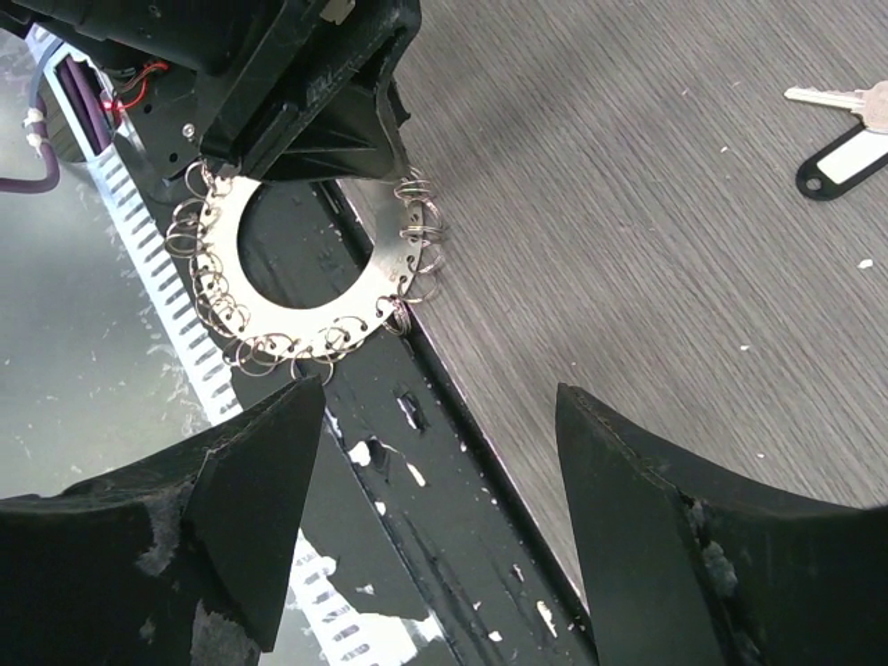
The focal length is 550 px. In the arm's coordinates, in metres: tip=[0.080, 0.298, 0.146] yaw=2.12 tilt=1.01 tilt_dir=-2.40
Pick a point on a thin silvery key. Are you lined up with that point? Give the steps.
Thin silvery key: at (867, 104)
Where the gripper would land if lowered straight down: (516, 395)
Offset right in the picture ≈ 0.159 m
Offset up in the picture ≈ 0.129 m
Picture right, in the arm's axes = (cos(yaw), sin(yaw)) = (cos(2.12), sin(2.12)) = (-0.522, 0.853)
Picture up, in the arm's axes = (-sin(yaw), cos(yaw)) = (-0.853, -0.522)
Move = offset right × picture right + offset up × picture up = 0.159 × (-0.522, 0.853) + 0.129 × (-0.853, -0.522) = (-0.193, 0.068) m
New position = tip + move = (0.080, 0.298) + (-0.193, 0.068) = (-0.113, 0.366) m
Length of the move = √((-0.193)² + 0.068²) = 0.205 m
Lined up (within 0.02 m)? 0.205 ≥ 0.02, so no
